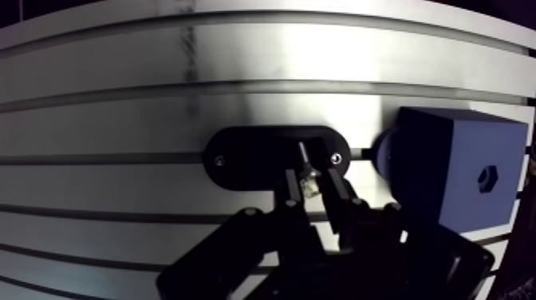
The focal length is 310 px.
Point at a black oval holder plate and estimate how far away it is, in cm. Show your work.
Position in the image: (250, 154)
Edge pixels: (203, 158), (350, 158)
Size in pixels = 350 - 203 = 147 px
True size ≈ 10.4 cm
Depth = focal length · true size / size in pixels = 310 · 10.4 / 147 = 21.9 cm
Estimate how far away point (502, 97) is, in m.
0.217
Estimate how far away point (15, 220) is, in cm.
23.5
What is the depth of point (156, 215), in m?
0.238
